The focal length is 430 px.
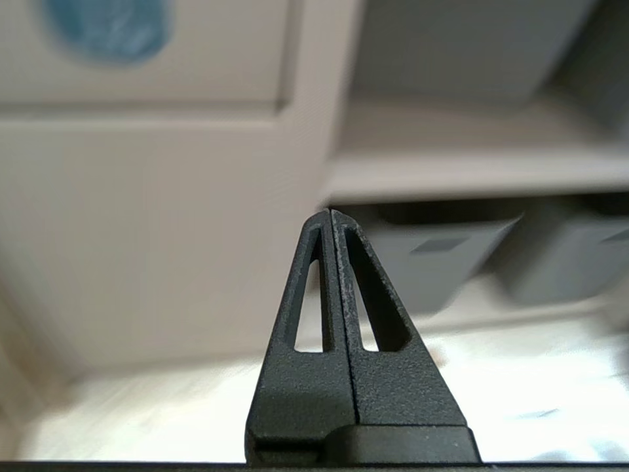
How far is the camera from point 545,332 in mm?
979

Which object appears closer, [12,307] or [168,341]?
[12,307]

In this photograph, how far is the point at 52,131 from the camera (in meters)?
0.40

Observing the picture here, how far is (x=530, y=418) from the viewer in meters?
0.84

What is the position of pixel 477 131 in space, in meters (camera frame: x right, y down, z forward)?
(0.253, -0.163, 0.680)

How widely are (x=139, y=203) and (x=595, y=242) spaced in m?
0.78

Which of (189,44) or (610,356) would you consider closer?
(189,44)

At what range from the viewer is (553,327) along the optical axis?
0.99 metres

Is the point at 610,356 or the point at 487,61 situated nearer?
the point at 487,61

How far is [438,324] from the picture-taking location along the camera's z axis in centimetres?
91.4

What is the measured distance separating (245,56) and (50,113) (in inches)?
7.45

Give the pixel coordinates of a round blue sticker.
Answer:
[103,25]

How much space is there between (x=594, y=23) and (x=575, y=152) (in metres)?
0.21

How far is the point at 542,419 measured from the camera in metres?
0.84

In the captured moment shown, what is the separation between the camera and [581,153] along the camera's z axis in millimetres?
677

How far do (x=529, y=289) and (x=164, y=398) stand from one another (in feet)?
2.47

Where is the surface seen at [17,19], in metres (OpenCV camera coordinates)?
(-0.237, -0.173, 0.328)

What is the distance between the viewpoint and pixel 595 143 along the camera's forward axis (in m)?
0.70
